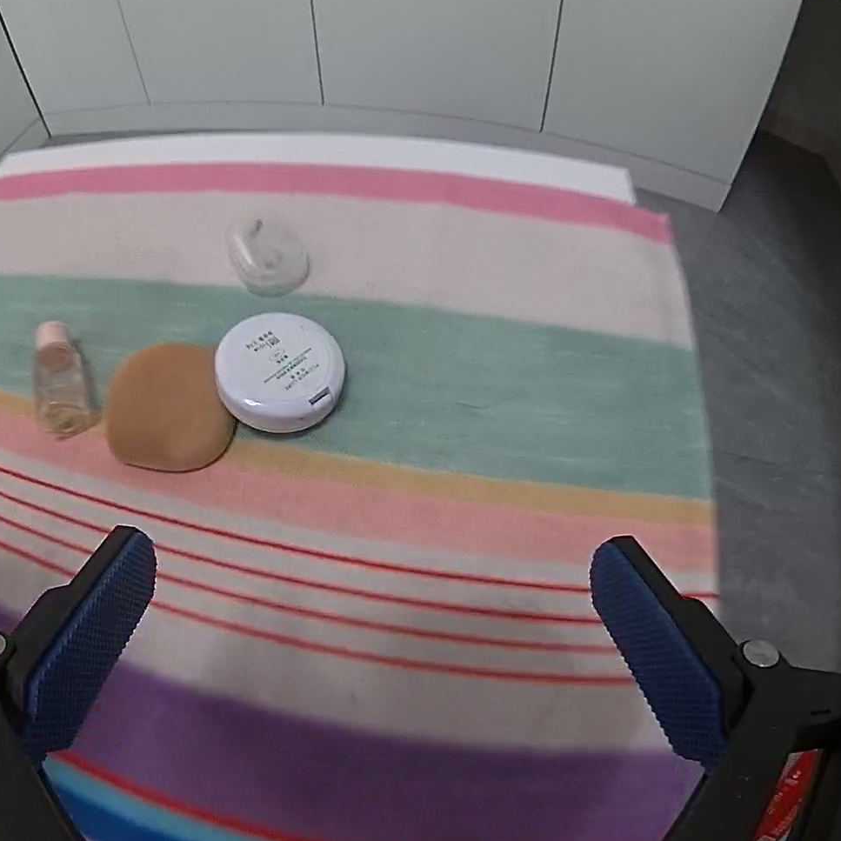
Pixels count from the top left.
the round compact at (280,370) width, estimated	56 millimeters.
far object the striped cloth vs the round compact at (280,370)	The round compact.
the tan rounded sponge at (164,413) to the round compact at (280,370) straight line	56 millimeters.
